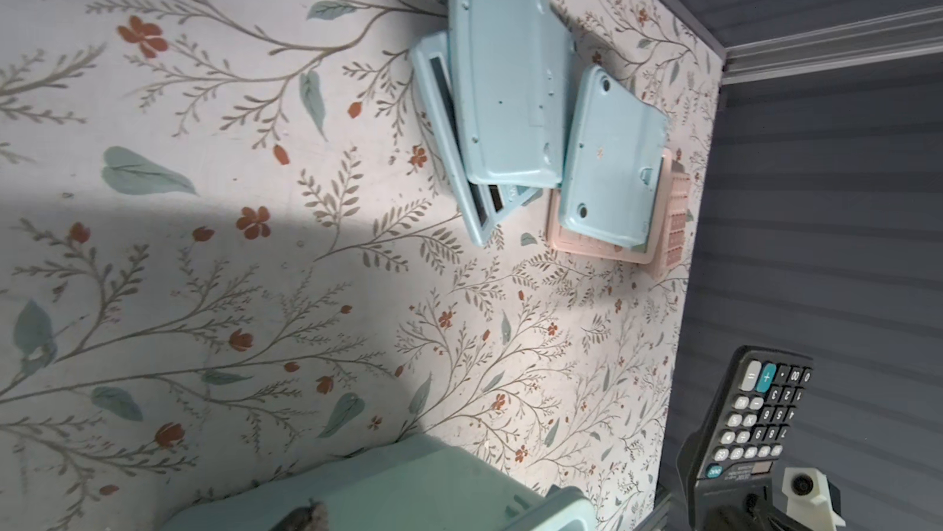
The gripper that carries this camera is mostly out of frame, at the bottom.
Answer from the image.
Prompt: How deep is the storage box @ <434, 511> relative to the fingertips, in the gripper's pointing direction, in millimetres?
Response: 75 millimetres forward.

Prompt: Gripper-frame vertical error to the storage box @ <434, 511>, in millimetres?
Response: The gripper's vertical error to the storage box @ <434, 511>, expressed in its own frame, is 96 millimetres down.

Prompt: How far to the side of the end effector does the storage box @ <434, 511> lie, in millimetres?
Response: Roughly 38 millimetres to the left for the storage box @ <434, 511>.

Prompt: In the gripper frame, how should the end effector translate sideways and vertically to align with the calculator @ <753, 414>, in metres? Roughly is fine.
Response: The alignment correction needed for the calculator @ <753, 414> in the tool frame is 0.20 metres to the right and 0.13 metres down.

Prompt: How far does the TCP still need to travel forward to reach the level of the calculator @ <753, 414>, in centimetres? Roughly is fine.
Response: 18 centimetres or so.

